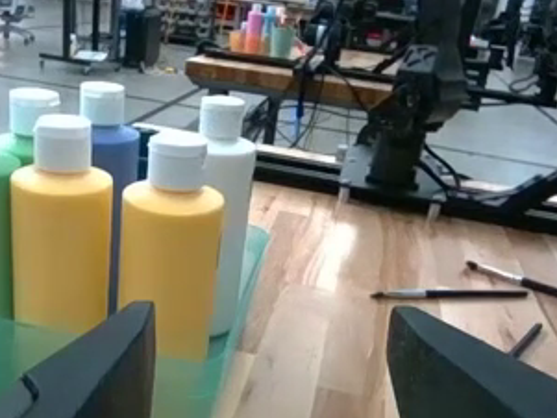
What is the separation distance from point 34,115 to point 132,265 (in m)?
0.09

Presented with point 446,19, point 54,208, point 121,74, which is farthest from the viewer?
point 121,74

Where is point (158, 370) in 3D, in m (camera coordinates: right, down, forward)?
(-0.061, 0.081, 0.292)

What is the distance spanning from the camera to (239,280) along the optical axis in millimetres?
409

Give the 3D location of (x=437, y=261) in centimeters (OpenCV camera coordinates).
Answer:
(16.3, 5.5, 63.8)

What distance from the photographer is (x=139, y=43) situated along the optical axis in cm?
414.7

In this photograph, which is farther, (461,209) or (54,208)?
(461,209)

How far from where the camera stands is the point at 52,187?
0.908ft

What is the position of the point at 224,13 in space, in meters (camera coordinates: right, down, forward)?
(-0.370, -1.303, 4.051)

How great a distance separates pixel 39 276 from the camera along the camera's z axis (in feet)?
0.95

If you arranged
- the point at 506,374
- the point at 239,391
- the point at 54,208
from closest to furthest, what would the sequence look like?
1. the point at 506,374
2. the point at 54,208
3. the point at 239,391

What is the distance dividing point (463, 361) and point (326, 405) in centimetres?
31.7

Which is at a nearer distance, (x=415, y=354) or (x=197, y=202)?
(x=415, y=354)

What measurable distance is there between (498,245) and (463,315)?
0.20m

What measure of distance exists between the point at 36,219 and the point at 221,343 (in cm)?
15.3

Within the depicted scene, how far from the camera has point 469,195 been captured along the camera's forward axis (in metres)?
0.81

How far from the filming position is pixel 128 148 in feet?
1.12

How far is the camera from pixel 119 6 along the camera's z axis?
411.1 cm

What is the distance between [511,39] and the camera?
296.9 centimetres

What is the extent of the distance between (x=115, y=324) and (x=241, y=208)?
11.99 inches

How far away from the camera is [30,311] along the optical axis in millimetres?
301

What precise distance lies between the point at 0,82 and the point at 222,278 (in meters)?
3.90

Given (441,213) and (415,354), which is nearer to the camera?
(415,354)
